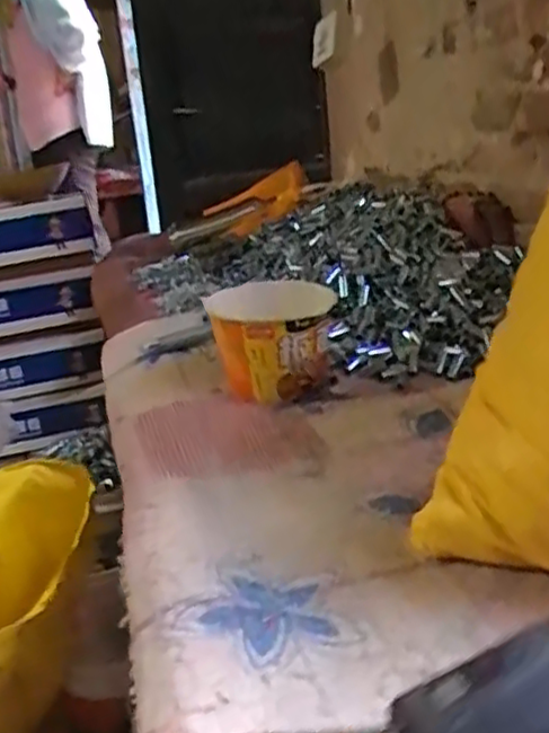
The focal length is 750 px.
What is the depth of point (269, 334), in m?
0.812
